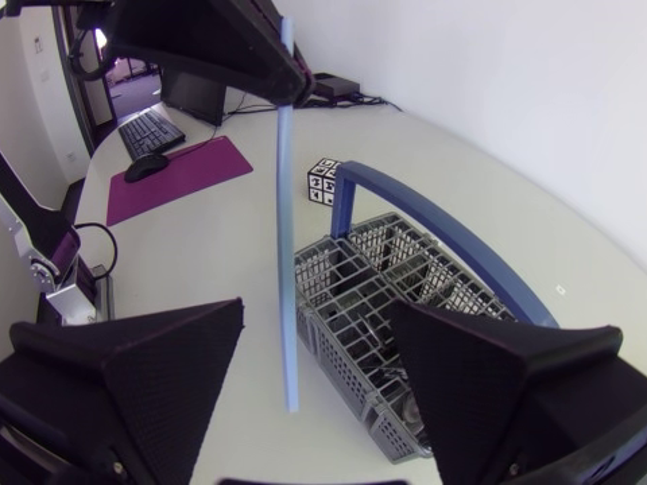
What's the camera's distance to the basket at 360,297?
264 millimetres
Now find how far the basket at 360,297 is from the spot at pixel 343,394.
122 millimetres
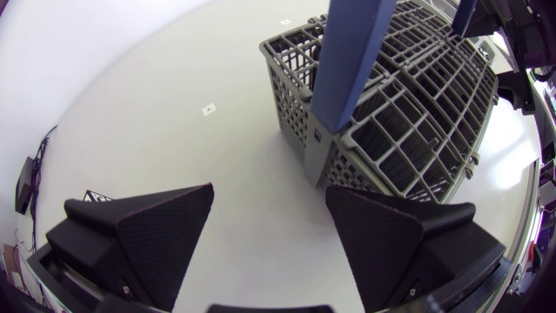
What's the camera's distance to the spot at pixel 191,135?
244 millimetres
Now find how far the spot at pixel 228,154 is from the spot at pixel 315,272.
160 millimetres
